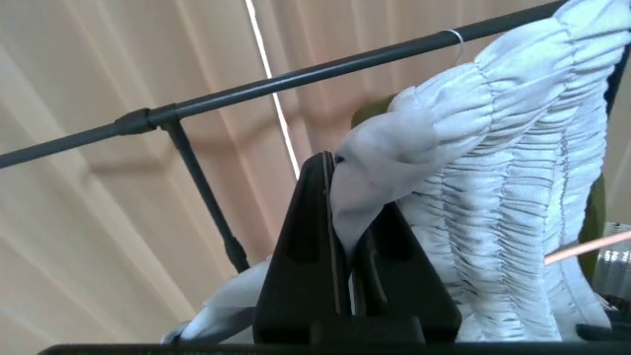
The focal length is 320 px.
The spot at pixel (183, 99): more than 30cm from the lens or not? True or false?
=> True.
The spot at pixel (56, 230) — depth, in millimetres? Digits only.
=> 761
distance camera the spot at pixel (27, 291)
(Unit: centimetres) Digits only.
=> 84.2
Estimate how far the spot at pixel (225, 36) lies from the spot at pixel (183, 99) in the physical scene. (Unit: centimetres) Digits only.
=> 14.5
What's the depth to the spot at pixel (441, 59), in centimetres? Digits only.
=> 66.4
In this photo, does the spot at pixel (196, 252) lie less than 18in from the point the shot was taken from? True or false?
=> False.
